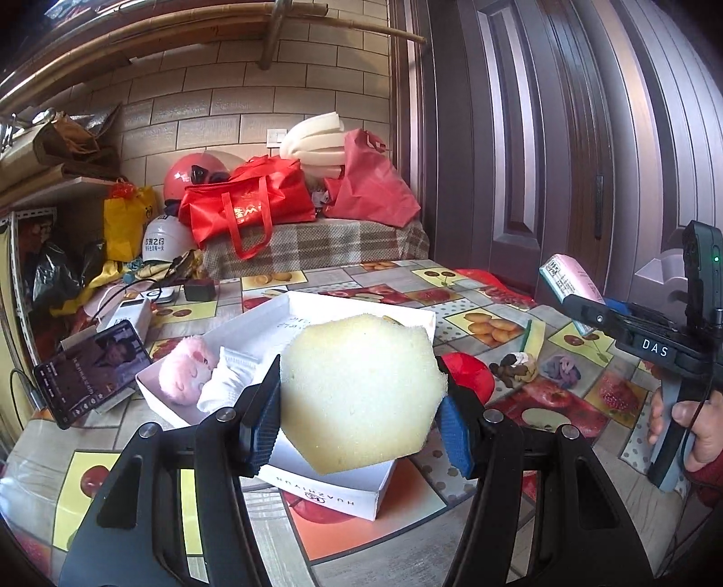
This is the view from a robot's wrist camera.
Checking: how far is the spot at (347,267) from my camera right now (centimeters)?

about 73.7 cm

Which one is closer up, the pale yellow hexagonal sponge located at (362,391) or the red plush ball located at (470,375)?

the pale yellow hexagonal sponge

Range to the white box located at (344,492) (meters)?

about 0.130 m

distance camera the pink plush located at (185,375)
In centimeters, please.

about 21.9 cm

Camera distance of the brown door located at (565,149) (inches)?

about 21.1 in

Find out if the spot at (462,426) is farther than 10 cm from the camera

no

